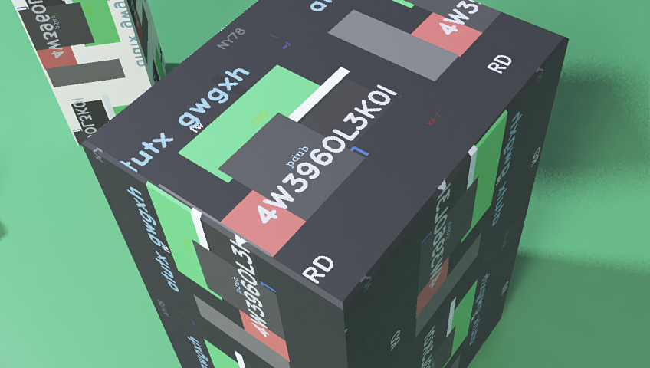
closer: the spot at (319, 207) or the spot at (215, 47): The spot at (319, 207).
depth to the spot at (282, 231): 13.7 centimeters.
estimated 3D distance, the spot at (215, 47) to the spot at (326, 148): 3.9 centimeters.
farther from viewpoint the spot at (35, 315) vs the spot at (484, 148): The spot at (35, 315).
camera-to-spot at (326, 148) distance: 14.9 centimeters.
measured depth of the spot at (623, 202): 28.9 centimeters.
